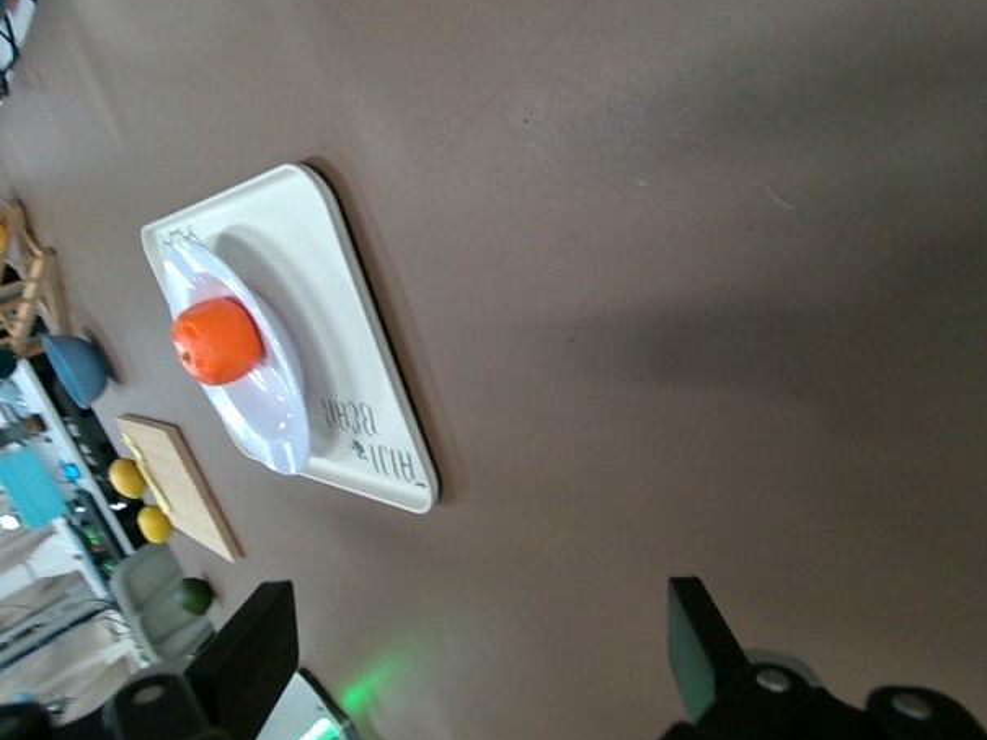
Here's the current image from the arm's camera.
**fingertips—the orange at (216,334) distance? Give it in m. Leave out the unit.**
0.437

